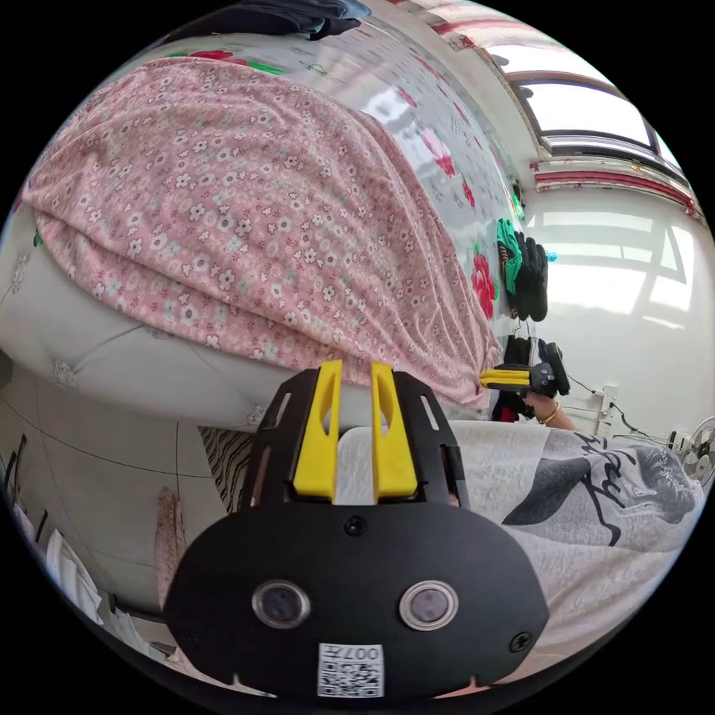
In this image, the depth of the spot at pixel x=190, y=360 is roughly 139 mm.
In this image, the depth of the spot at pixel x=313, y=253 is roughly 195 mm.
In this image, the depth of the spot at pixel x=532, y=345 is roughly 755 mm.
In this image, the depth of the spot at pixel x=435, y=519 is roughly 47 mm.
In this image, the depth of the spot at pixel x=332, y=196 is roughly 196 mm.
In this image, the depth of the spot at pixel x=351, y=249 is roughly 222 mm.
